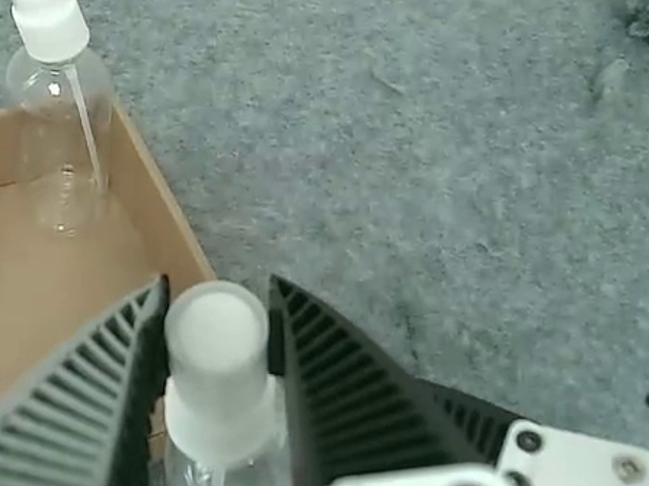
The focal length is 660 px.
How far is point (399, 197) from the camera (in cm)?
45.1
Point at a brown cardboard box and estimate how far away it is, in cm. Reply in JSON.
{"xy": [34, 285], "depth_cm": 38.6}
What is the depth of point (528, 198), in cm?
46.3
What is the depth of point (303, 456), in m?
0.09
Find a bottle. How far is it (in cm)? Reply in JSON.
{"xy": [60, 89], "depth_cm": 32.6}
